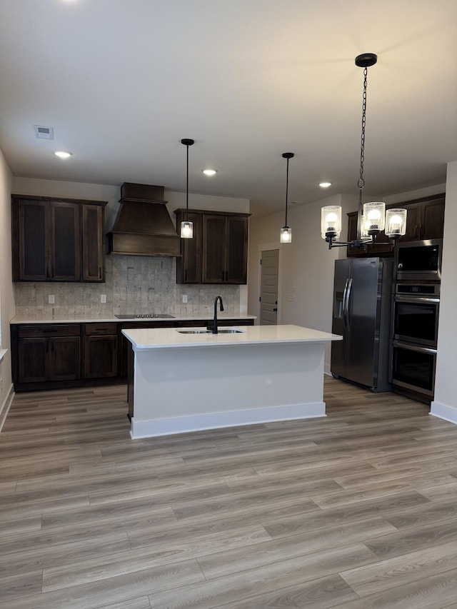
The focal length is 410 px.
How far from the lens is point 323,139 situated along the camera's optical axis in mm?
3715

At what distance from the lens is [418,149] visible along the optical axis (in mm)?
3906

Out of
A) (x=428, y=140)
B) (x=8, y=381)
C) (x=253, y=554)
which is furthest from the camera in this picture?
(x=8, y=381)

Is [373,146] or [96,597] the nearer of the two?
[96,597]

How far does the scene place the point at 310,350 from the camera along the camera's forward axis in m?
4.30

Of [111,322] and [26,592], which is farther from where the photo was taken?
[111,322]

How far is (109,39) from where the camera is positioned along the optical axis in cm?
222

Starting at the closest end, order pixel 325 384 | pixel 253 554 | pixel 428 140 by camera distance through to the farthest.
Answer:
pixel 253 554 < pixel 428 140 < pixel 325 384

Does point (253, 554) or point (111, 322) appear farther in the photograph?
point (111, 322)

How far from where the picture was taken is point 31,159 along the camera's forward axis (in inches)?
176

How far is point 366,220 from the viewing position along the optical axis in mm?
2674

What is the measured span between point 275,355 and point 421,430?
158cm

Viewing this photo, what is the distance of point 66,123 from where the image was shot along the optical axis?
3422 mm

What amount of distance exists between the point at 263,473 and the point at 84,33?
117 inches

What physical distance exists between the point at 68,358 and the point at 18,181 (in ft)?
7.74

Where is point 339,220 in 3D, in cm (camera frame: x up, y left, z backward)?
(60, -80, -295)

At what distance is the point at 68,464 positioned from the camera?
310 cm

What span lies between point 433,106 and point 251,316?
11.9 feet

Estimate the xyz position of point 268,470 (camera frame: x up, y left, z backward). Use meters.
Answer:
(-1.24, -0.30, -3.07)

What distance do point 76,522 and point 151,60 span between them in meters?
2.74

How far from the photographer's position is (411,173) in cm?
474

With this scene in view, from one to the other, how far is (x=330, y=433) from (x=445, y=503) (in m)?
1.27

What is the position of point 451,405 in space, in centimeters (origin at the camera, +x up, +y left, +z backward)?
(-107, -235, -433)
